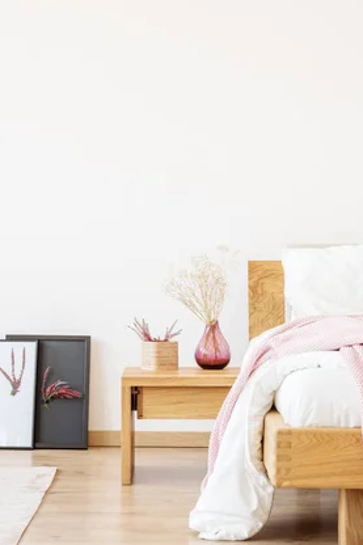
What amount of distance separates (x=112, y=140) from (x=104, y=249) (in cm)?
54

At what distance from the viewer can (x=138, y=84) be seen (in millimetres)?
4842

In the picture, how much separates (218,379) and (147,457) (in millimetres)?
786

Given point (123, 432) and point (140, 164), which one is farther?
point (140, 164)

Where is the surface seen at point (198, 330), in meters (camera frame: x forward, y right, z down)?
(4.78, 0.08, 0.28)

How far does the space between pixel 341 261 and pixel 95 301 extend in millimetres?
1231

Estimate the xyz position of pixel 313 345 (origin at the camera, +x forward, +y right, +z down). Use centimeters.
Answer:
(306, 41, 23)

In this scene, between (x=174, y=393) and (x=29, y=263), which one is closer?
(x=174, y=393)

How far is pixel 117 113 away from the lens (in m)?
4.84

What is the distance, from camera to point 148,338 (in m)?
4.20

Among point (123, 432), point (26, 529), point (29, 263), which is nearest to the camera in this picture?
point (26, 529)

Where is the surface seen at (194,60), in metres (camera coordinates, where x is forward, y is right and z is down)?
(4.85, 0.06, -1.05)

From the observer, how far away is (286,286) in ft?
14.6

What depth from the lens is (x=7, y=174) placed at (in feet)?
15.8

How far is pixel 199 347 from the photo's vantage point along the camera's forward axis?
420 cm

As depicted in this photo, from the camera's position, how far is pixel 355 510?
2849 mm

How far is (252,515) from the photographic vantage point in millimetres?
2920

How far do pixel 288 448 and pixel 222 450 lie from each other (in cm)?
34

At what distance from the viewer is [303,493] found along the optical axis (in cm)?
372

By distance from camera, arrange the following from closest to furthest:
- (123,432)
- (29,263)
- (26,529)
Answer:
(26,529) < (123,432) < (29,263)

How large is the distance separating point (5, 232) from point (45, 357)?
64 cm

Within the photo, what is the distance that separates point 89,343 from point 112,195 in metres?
0.73
